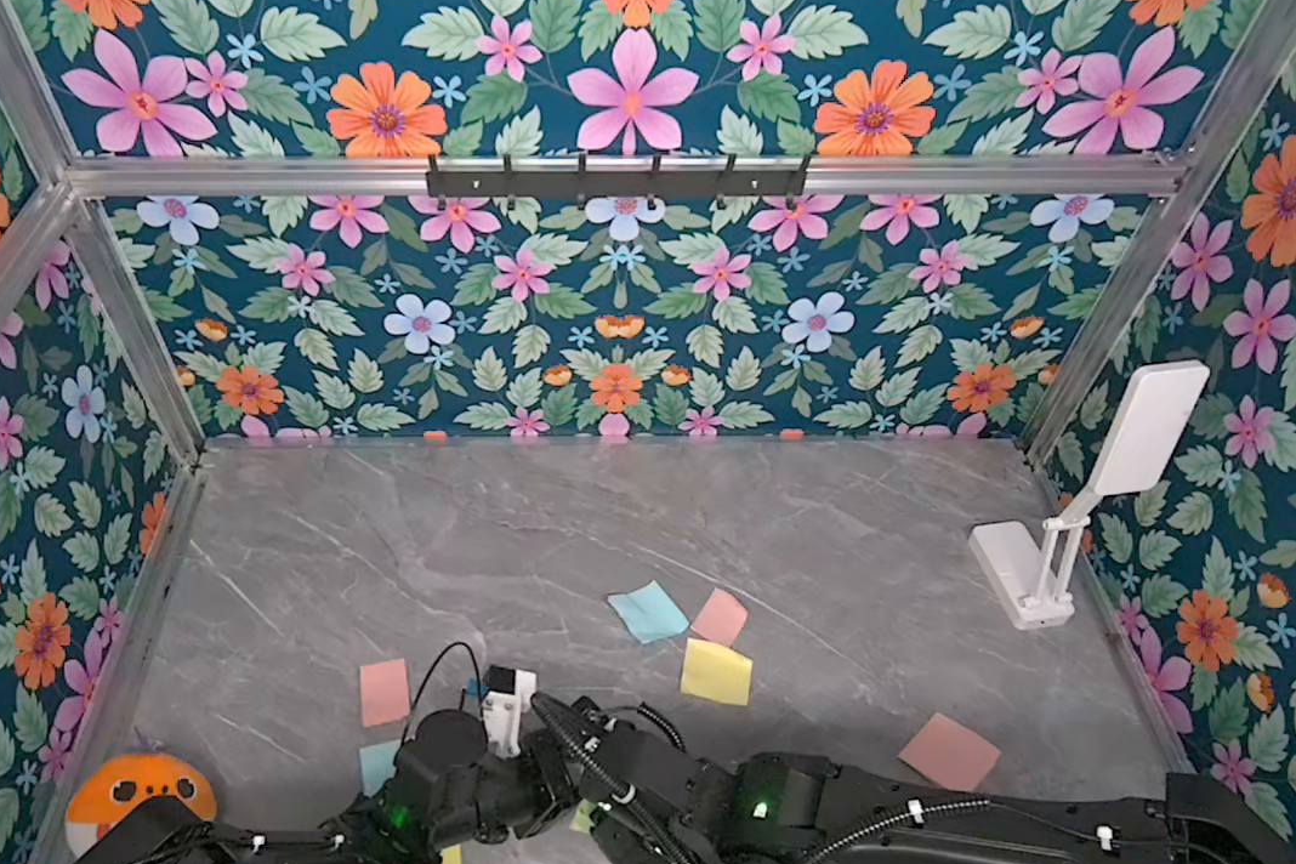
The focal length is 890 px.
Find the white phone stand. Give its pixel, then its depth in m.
(1157, 401), 0.816 m
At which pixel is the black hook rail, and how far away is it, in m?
(510, 181), 0.936 m
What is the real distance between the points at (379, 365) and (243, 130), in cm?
32.9
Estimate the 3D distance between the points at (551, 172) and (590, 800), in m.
0.662
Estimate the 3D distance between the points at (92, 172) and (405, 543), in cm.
52.9
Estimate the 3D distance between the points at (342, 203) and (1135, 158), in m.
0.857
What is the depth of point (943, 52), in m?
0.865
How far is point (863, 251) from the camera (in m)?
1.044
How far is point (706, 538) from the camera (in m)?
1.126
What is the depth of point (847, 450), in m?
1.230
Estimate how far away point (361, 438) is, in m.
1.260
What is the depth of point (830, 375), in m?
1.187
